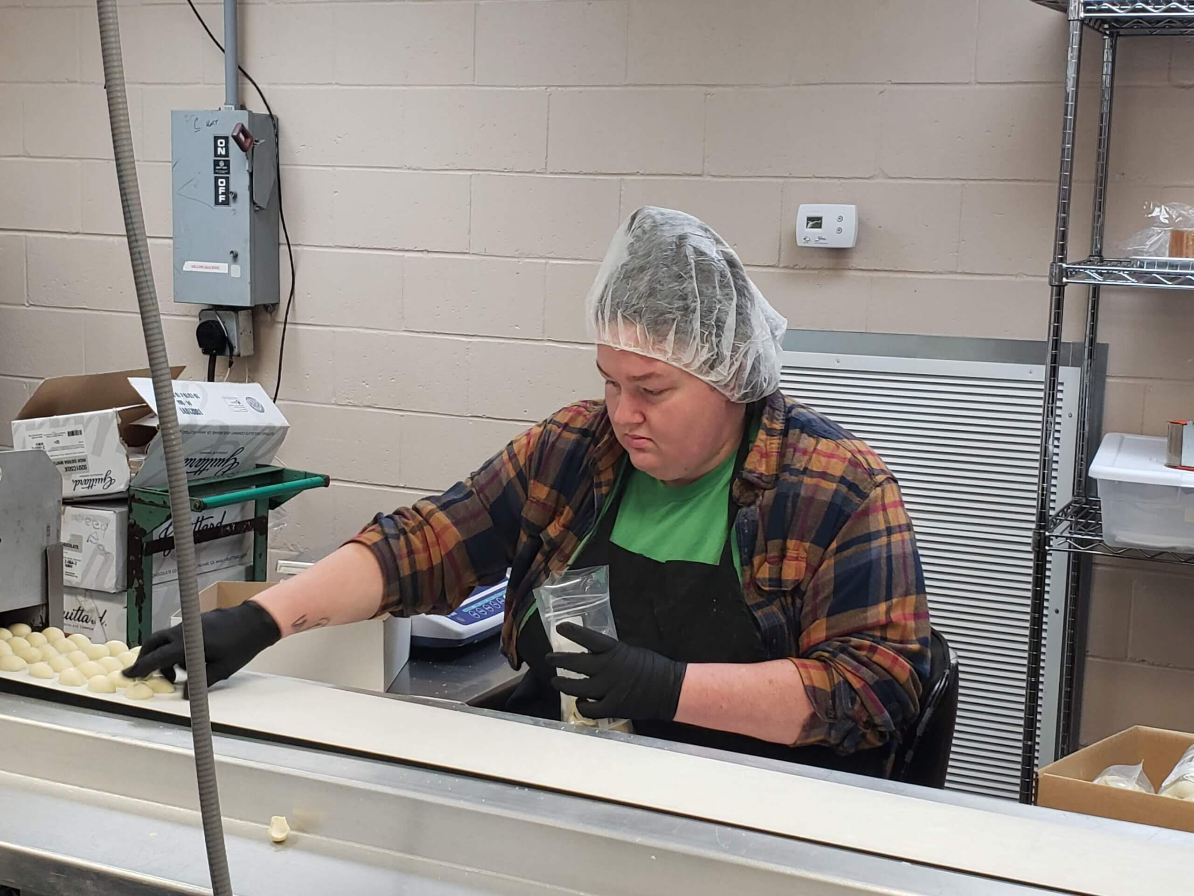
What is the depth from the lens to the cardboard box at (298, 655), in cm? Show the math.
Edge pixels: (201, 606), (407, 660)
Actual size across the line of sight ≈ 33.9 cm
Apparent size = √((407 - 201)² + (660 - 606)²) = 213 px
Focal length ≈ 1150 px
Distance = focal length × actual size / apparent size = 1150 × 33.9 / 213 = 183.0 cm
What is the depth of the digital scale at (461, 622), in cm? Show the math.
Edge pixels: (411, 643), (504, 604)
Actual size across the line of sight ≈ 18.2 cm
Apparent size = √((504 - 411)² + (643 - 604)²) = 101 px
Distance = focal length × actual size / apparent size = 1150 × 18.2 / 101 = 207.2 cm
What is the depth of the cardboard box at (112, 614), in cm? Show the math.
Edge pixels: (64, 602), (248, 578)
Actual size across the line of sight ≈ 36.6 cm
Apparent size = √((248 - 64)² + (602 - 578)²) = 186 px
Distance = focal length × actual size / apparent size = 1150 × 36.6 / 186 = 226.3 cm
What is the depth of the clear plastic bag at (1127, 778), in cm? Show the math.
Edge pixels: (1093, 782), (1155, 792)
Actual size across the line of sight ≈ 8.1 cm
Apparent size = √((1155 - 1093)² + (792 - 782)²) = 63 px
Distance = focal length × actual size / apparent size = 1150 × 8.1 / 63 = 147.9 cm
